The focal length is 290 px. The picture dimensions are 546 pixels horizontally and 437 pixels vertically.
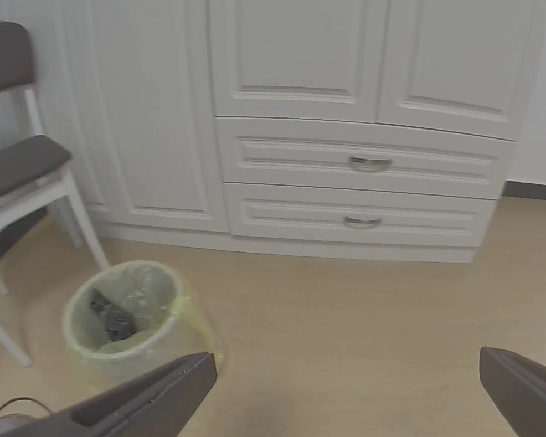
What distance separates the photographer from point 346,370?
1.932ft

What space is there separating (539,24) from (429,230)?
2.081ft

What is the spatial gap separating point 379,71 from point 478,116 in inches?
10.76

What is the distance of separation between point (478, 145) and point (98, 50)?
3.379ft

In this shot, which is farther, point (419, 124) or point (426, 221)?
point (426, 221)

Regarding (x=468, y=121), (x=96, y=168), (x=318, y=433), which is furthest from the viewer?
(x=96, y=168)

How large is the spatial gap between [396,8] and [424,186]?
0.448 metres

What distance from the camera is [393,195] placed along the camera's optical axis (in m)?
0.725

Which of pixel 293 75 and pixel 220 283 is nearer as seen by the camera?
pixel 293 75

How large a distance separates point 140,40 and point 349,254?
0.837 metres

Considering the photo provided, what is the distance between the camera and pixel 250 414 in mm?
532

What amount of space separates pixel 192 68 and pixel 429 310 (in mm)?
876

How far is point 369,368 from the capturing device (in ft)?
1.917

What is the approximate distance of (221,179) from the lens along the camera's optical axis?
0.809 m

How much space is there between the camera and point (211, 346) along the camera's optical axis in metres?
0.557

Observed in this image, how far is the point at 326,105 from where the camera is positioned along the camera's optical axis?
636 millimetres

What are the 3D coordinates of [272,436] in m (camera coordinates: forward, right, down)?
(0.489, -0.020, 0.424)

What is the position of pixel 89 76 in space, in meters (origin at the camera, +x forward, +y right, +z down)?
(0.708, -0.526, -0.380)

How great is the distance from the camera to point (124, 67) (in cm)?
67.9

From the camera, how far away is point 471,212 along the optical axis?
0.703 m

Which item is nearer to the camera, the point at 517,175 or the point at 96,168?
the point at 96,168

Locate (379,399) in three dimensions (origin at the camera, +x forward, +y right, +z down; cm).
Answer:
(51.9, 20.8, 38.6)

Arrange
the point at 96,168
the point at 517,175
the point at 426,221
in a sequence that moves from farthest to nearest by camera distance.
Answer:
the point at 517,175, the point at 96,168, the point at 426,221
